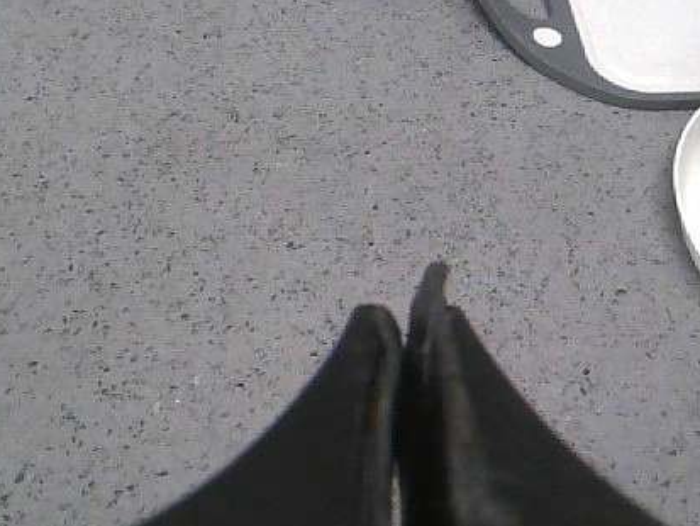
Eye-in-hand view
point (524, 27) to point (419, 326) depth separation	301 millimeters
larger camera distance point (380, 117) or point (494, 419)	Point (380, 117)
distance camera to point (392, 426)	104 millimeters
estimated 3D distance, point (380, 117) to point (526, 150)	71 millimeters
